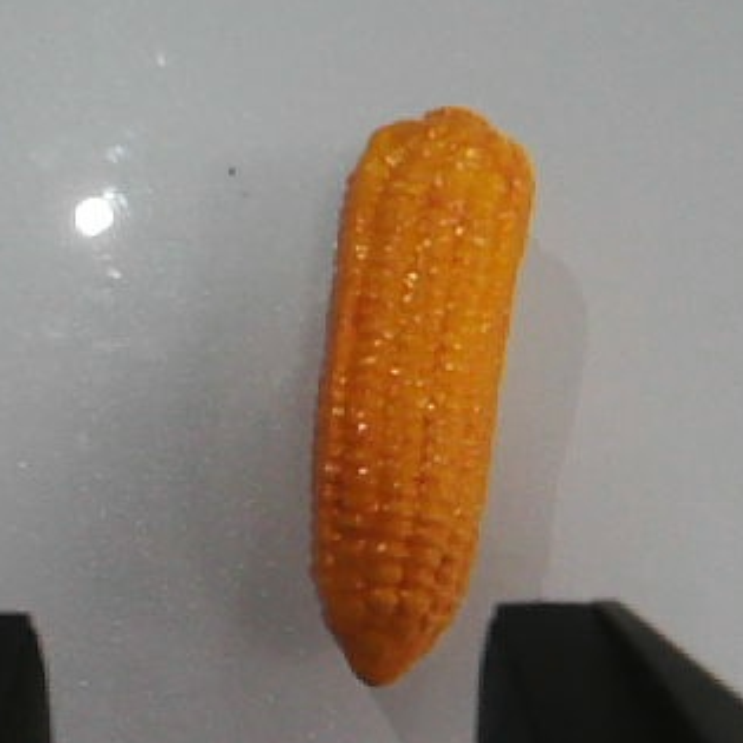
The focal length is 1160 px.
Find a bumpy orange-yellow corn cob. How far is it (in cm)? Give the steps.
Pixel: (439, 189)
Opposite edges: (362, 677), (453, 109)
Size in pixels = √((453 − 362)² + (677 − 109)²) = 575 px
Actual size ≈ 13.7 cm
Depth = focal length × actual size / size in pixels = 1160 × 13.7 / 575 = 27.6 cm
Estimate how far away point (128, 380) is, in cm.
31.7
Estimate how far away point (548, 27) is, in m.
0.334
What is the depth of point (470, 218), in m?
0.271
